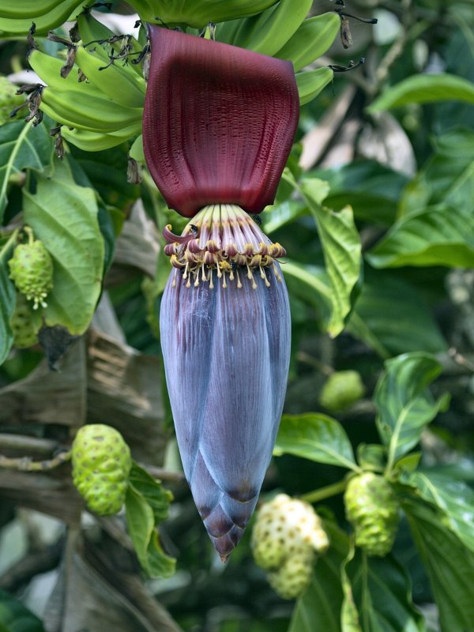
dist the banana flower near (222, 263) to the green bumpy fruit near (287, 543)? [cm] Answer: 55.9
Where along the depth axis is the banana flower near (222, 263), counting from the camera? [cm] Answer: 80.6
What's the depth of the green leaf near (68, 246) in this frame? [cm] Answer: 111.3
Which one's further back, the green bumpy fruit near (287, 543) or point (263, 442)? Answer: green bumpy fruit near (287, 543)
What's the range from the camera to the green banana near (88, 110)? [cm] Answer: 83.3
